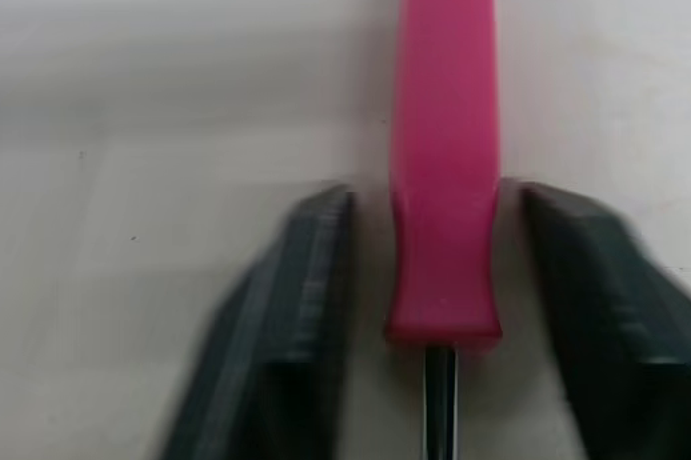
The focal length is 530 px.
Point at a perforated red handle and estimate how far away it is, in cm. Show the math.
Location: (446, 84)
Edges: (392, 140), (498, 140)
Apparent size = 498 - 392 = 106 px
Actual size ~ 2.0 cm
Distance from the camera = focal length * actual size / apparent size = 530 * 2.0 / 106 = 10.0 cm
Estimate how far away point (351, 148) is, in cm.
11.0
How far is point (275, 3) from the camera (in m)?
0.129
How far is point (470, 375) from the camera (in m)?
0.087
